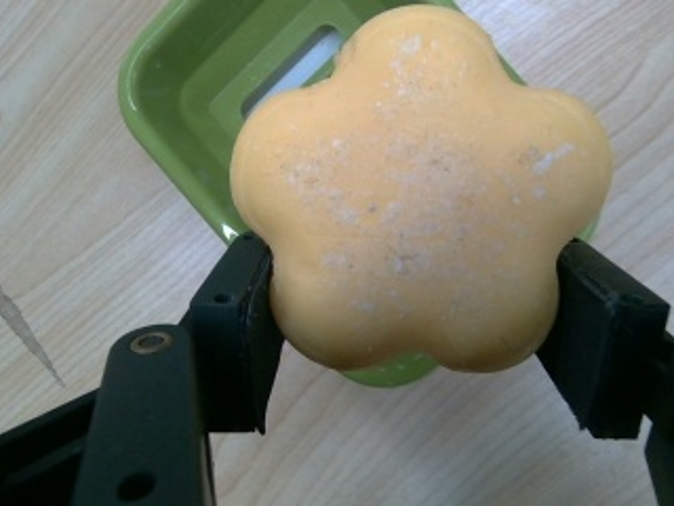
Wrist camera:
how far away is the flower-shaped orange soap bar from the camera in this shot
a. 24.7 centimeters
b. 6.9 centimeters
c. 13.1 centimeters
b
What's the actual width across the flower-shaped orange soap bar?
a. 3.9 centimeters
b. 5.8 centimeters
b
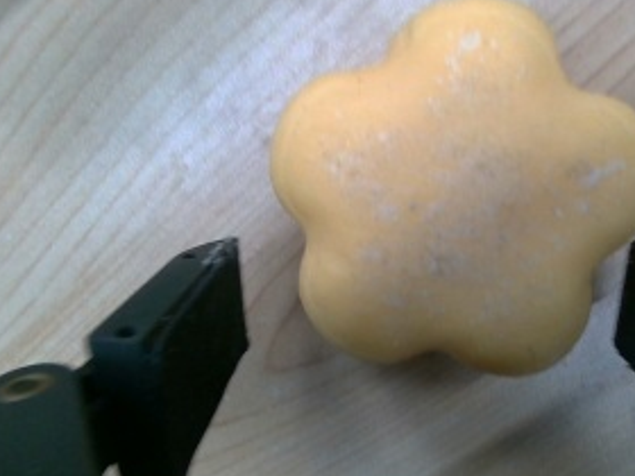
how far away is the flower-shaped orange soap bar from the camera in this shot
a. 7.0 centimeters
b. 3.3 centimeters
a
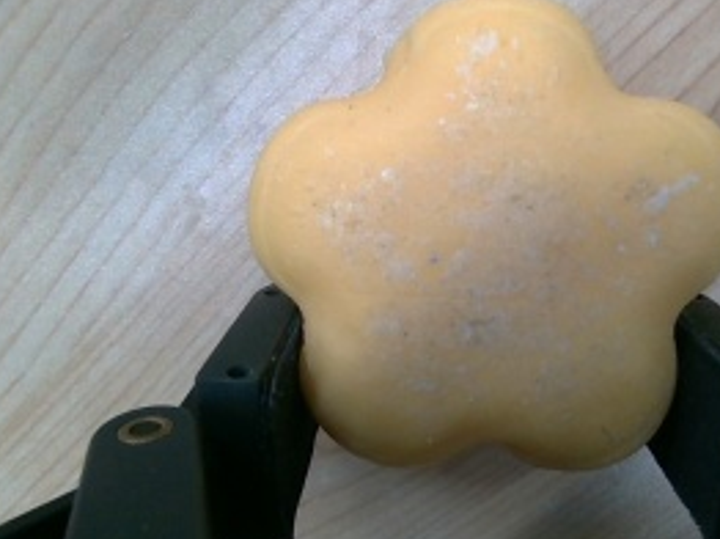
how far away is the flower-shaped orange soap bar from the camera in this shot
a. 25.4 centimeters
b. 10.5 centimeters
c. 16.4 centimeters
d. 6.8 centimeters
d
